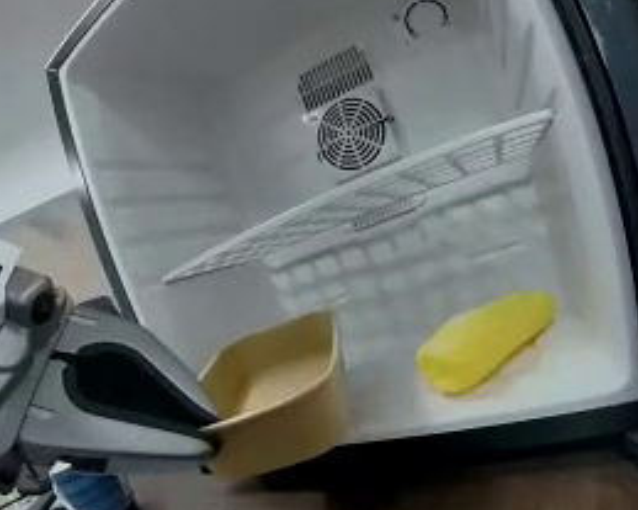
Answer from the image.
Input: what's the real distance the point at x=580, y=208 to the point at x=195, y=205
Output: about 395 mm
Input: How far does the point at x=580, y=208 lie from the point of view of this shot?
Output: about 205 mm
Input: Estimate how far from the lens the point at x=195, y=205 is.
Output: about 451 mm
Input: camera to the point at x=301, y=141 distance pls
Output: about 473 mm
